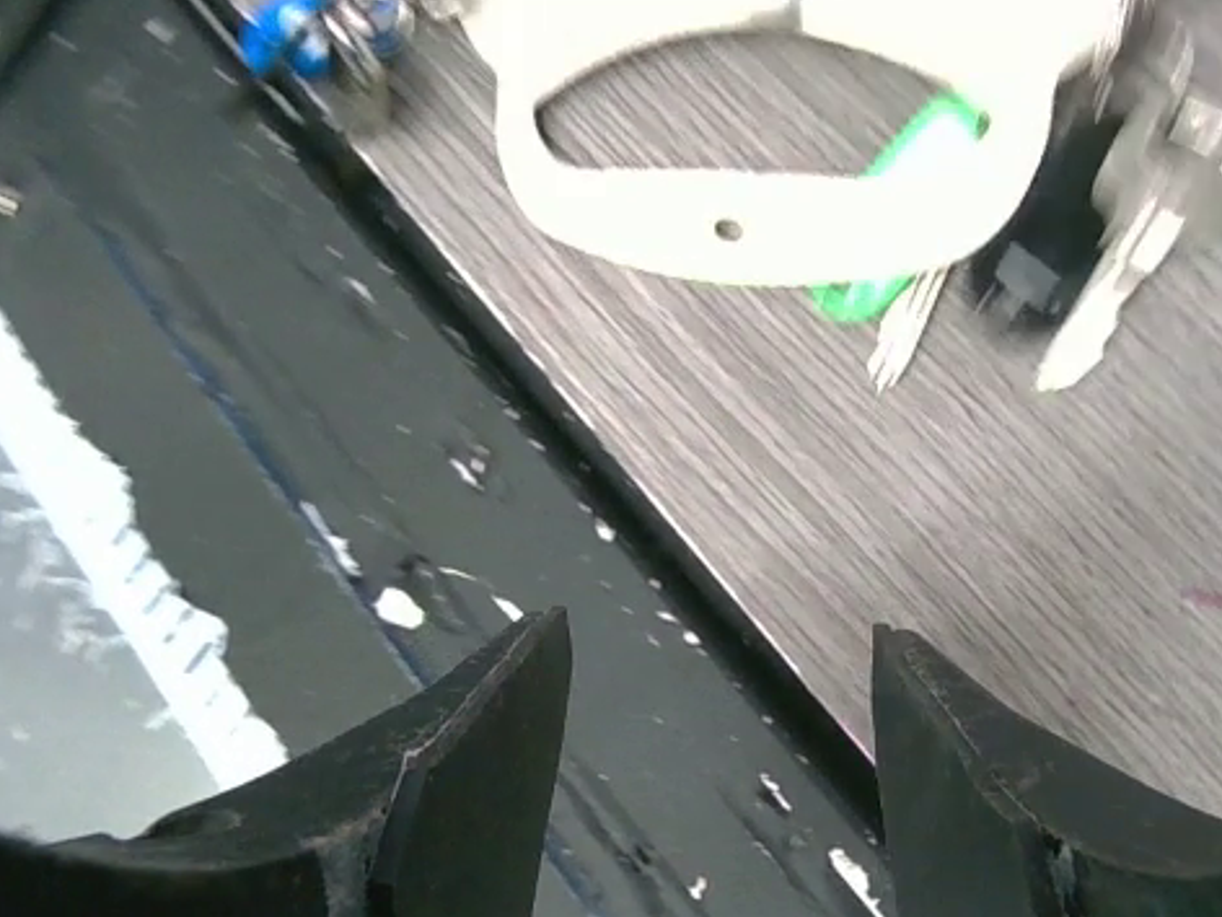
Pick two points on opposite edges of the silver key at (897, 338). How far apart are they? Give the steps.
Physical span ≈ 2.5 cm
Endpoints: (875, 391), (926, 272)
Span in the image = √((926 − 875)² + (391 − 272)²) = 129 px
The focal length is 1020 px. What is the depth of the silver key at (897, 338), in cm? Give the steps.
Distance from the camera = focal length × physical span / span in the image = 1020 × 2.5 / 129 = 19.8 cm
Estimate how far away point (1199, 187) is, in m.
0.184
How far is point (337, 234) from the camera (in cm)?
25.3
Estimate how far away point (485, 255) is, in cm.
23.8
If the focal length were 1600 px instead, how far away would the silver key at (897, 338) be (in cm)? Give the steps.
Distance from the camera = focal length × physical span / span in the image = 1600 × 2.5 / 129 = 31.0 cm
